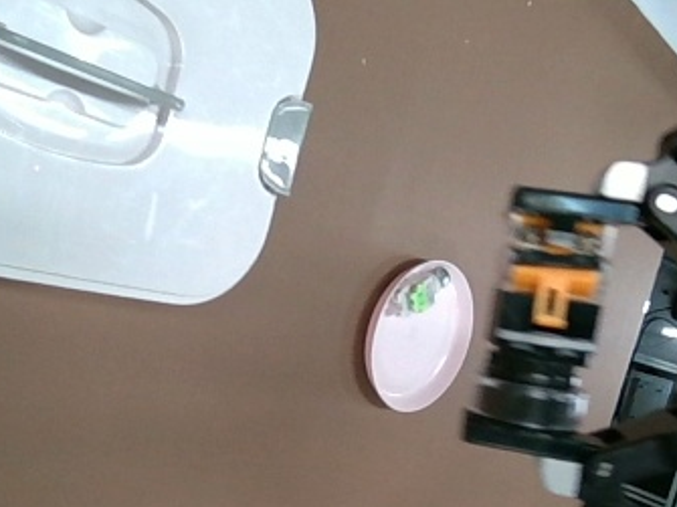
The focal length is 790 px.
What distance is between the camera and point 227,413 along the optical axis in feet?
2.428

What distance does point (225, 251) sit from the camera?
20.29 inches

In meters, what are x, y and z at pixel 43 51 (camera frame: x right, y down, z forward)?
(-0.150, -0.102, 0.415)

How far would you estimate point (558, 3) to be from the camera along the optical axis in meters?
0.996

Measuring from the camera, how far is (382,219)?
842mm

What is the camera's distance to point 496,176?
3.187ft

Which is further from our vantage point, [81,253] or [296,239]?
[296,239]

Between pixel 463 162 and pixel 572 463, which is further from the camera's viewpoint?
pixel 463 162

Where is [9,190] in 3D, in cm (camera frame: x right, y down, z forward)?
(-16.9, -3.1, 41.3)

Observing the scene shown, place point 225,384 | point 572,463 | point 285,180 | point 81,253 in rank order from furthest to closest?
point 225,384 > point 285,180 > point 81,253 > point 572,463

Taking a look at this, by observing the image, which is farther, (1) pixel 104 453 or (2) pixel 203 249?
(1) pixel 104 453

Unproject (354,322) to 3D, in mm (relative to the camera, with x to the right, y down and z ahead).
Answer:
(18, 75, 842)

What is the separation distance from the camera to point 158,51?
46.1 centimetres

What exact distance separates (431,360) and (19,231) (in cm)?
59.9

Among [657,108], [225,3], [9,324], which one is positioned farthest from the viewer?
[657,108]

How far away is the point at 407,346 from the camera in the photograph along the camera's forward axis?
893 millimetres

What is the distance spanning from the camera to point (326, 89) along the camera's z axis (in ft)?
2.470

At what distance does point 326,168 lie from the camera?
30.39 inches

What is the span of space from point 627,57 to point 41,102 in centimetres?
94.4

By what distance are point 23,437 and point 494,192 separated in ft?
2.013

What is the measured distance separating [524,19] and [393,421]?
1.650 ft

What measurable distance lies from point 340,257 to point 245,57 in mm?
338

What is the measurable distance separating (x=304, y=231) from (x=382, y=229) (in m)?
0.114
